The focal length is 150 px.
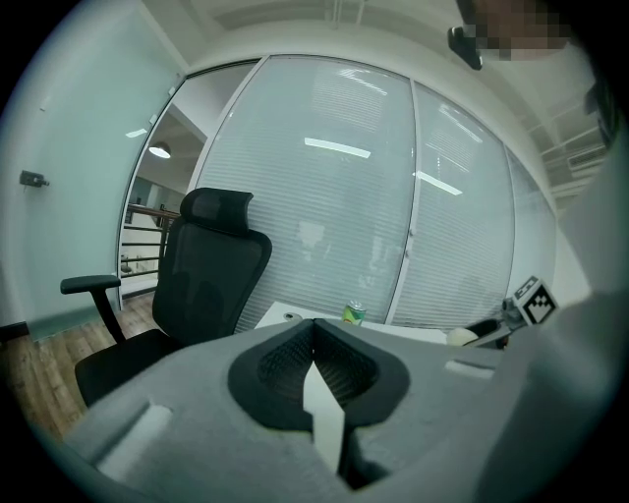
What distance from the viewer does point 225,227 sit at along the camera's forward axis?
0.496 metres

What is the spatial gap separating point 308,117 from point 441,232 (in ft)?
2.926

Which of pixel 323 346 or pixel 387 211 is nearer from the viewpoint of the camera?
pixel 323 346

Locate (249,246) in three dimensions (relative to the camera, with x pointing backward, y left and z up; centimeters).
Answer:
(-50.2, 23.1, 1.2)

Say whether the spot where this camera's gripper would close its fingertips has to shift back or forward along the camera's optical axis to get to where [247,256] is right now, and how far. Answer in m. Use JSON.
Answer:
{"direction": "forward", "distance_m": 0.383}

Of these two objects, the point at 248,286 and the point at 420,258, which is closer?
the point at 248,286

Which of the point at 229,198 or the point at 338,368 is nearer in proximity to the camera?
the point at 338,368

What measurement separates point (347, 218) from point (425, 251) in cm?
40.7

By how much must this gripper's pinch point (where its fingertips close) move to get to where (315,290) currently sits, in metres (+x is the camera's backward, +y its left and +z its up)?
(-0.515, 0.000, -0.124)

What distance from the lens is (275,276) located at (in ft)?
2.061

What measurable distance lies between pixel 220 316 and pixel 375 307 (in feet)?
2.079

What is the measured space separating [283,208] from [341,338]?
614 mm

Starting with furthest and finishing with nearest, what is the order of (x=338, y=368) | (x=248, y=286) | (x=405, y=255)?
(x=405, y=255) → (x=248, y=286) → (x=338, y=368)

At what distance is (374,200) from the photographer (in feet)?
2.010

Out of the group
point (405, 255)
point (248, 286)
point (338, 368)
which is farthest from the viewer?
point (405, 255)

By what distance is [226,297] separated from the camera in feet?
1.500

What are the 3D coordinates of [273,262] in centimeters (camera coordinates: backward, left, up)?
(-62.8, 17.6, -5.8)

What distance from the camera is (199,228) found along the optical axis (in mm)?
509

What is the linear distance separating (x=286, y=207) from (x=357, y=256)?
14.62 inches

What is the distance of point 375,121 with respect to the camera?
1.978 ft

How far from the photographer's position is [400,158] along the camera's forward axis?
1.984 feet

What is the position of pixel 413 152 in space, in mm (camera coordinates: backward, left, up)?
(-602, -512, 501)

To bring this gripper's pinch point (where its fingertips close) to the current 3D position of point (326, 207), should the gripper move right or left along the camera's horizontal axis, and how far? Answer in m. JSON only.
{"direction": "right", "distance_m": 0.046}

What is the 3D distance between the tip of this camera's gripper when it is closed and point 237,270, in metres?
0.462

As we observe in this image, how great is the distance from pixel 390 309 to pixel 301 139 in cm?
89.8

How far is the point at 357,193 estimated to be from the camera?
24.17 inches

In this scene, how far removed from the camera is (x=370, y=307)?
62.1 cm
